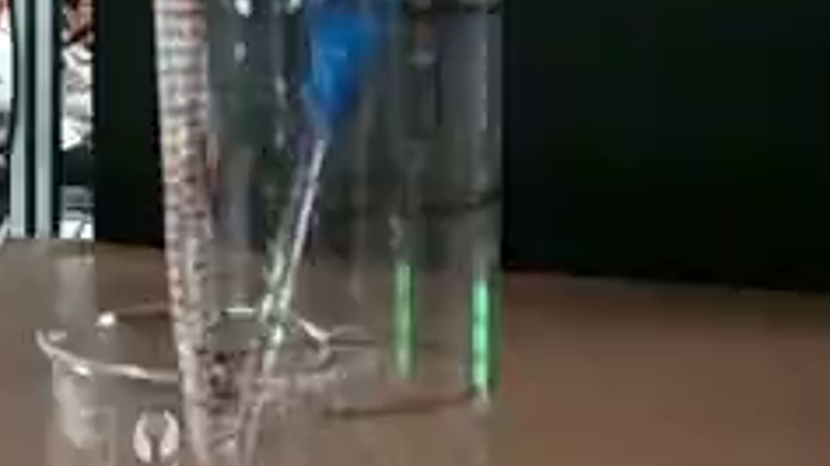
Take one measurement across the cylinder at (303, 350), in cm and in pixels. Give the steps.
True span ≈ 2.9 cm
Endpoints: (180, 350), (492, 350)
Span in pixels = 492 - 180 = 312 px
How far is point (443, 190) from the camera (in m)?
0.124
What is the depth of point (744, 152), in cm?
132.9
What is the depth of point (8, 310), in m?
0.992
